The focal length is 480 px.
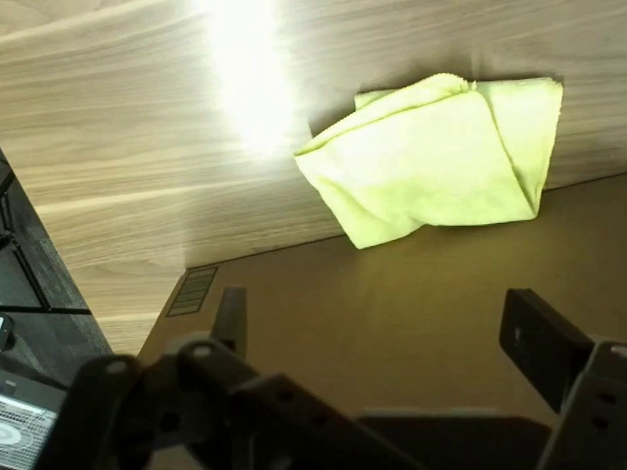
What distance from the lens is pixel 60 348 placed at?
1745 millimetres

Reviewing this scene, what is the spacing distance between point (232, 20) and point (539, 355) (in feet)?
1.181

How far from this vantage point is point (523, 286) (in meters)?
0.353

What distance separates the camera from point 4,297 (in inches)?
63.97

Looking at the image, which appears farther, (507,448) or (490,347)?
(490,347)

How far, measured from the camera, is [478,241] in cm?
41.7

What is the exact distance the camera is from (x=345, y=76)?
414mm

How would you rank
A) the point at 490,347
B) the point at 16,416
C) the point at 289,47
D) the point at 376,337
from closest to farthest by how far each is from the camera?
the point at 490,347 < the point at 376,337 < the point at 289,47 < the point at 16,416

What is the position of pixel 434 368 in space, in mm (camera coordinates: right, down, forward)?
(78, 87, 315)

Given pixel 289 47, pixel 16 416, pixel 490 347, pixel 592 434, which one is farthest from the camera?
pixel 16 416

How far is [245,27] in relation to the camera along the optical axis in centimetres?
40.1

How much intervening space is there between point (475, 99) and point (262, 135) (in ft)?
0.613

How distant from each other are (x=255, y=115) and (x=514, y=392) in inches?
12.09

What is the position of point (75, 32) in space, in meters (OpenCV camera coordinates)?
(-0.212, -0.180, 0.415)

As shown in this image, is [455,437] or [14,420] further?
[14,420]

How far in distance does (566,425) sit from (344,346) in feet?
0.912

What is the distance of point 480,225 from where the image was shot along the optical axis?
16.98 inches

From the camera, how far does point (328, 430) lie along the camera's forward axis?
8.2cm

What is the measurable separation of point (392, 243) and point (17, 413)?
1.895 meters

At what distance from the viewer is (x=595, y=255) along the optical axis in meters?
0.356

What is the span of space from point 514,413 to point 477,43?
0.920ft

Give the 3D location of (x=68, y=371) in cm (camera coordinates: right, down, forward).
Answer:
(-95.5, 53.3, 180.9)

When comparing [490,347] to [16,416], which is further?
[16,416]
